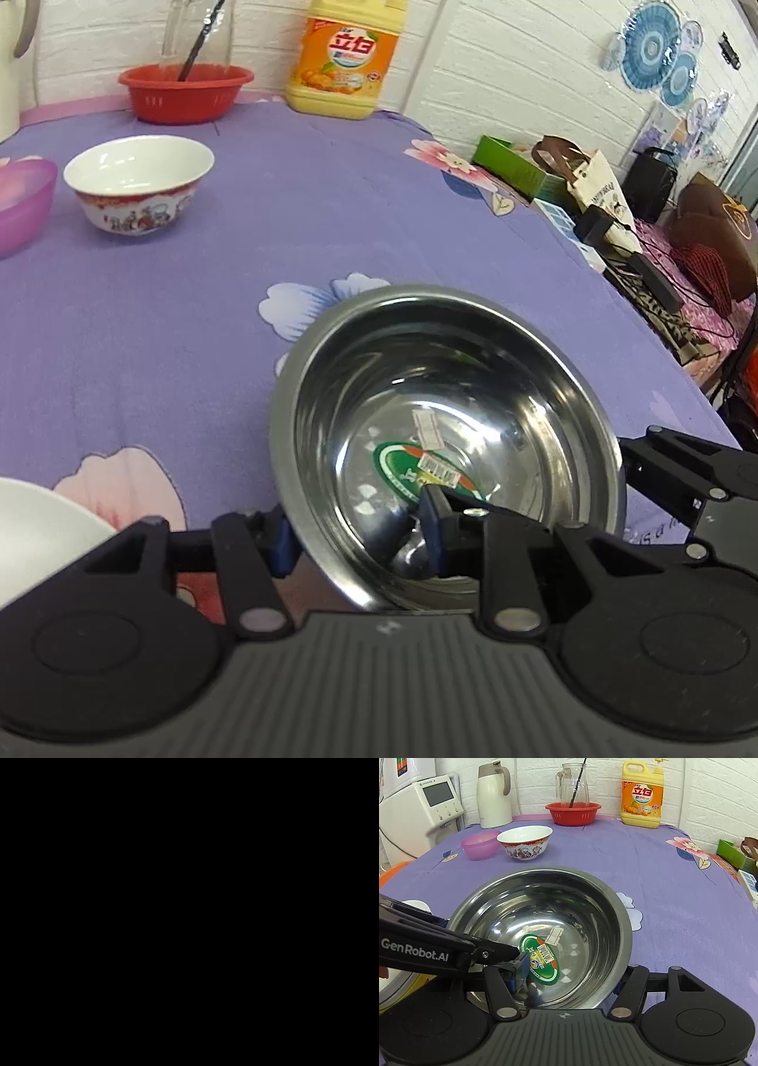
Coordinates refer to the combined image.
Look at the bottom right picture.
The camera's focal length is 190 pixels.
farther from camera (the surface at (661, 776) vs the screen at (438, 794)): the screen at (438, 794)
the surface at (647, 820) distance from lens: 559 mm
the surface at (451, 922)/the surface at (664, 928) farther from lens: the surface at (664, 928)
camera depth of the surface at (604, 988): 90 mm
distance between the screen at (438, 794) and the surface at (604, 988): 873 mm
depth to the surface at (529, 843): 320 mm
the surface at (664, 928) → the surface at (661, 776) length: 553 mm
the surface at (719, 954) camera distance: 175 mm
